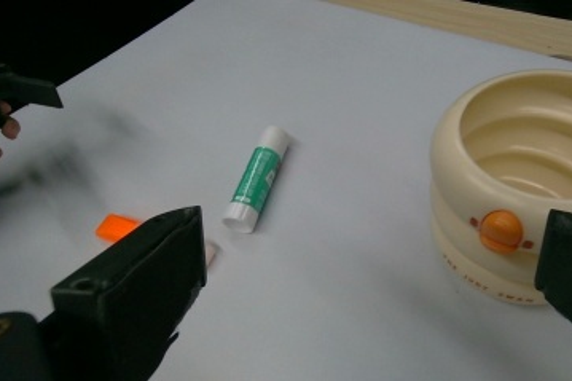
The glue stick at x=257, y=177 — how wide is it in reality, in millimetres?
24 mm.
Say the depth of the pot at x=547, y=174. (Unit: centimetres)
20.0 cm.
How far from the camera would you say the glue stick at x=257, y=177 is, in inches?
11.0 in.
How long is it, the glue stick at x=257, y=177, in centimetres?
9.8 cm.
